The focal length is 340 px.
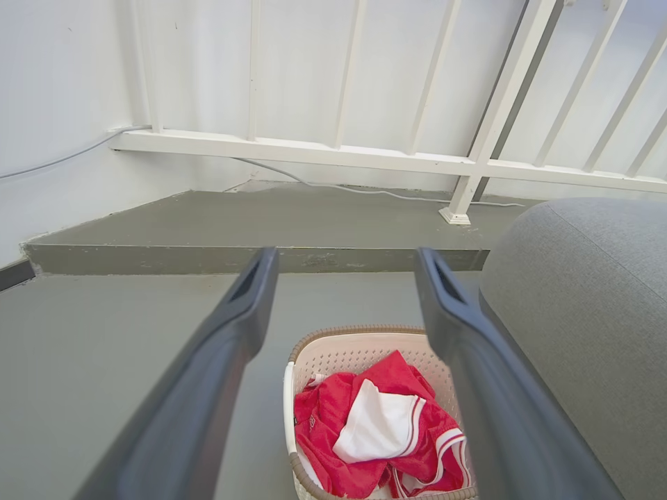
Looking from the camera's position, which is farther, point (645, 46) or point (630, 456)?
point (645, 46)

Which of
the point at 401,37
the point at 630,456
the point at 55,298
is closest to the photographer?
the point at 630,456

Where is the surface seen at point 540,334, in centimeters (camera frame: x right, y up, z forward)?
(33.6, -13.7, 55.1)

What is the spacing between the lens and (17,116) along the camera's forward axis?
20.80 inches

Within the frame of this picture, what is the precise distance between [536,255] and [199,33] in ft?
2.65

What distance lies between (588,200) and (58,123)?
956 millimetres

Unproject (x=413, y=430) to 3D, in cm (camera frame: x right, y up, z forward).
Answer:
(11.1, -25.0, 47.6)

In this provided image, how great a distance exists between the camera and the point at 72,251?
669 mm

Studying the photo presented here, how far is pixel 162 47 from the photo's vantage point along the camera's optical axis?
668 mm

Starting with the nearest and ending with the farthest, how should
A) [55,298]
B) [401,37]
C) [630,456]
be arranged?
[630,456] → [55,298] → [401,37]

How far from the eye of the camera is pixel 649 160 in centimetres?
106.3

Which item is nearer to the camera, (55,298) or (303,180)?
(55,298)

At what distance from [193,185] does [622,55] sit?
122.3cm

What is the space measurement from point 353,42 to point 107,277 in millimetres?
700

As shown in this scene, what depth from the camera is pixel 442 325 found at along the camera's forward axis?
8.1cm

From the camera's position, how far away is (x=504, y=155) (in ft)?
3.71

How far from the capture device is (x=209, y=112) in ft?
2.74

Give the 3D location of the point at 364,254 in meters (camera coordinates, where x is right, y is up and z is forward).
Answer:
(0.075, -0.010, 0.824)

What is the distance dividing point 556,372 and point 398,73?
838 millimetres

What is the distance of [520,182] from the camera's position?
3.911 feet

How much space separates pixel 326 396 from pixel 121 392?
0.32 metres

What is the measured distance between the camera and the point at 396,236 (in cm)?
88.5

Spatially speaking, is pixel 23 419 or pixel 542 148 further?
pixel 542 148
